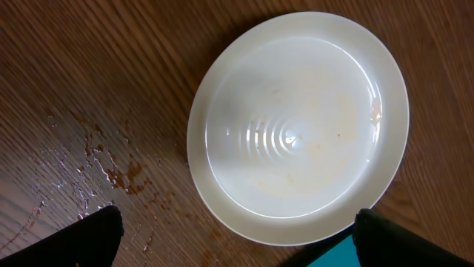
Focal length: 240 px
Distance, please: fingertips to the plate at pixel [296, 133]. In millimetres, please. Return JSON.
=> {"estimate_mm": 137}
